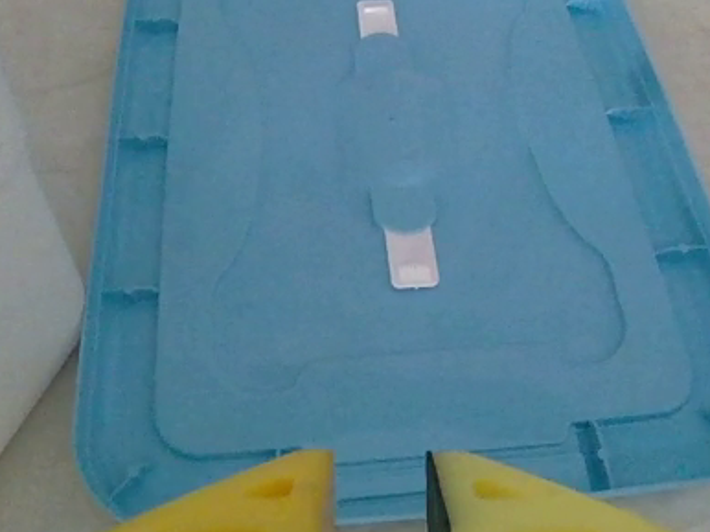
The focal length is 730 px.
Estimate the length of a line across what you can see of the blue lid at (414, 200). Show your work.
Physical size ≈ 24.8 cm
Opposite edges: (100, 215), (699, 187)
Size in the image = √((699 − 100)² + (215 − 187)²) = 600 px
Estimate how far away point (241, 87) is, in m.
0.337
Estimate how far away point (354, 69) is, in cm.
34.6
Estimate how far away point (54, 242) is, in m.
0.227
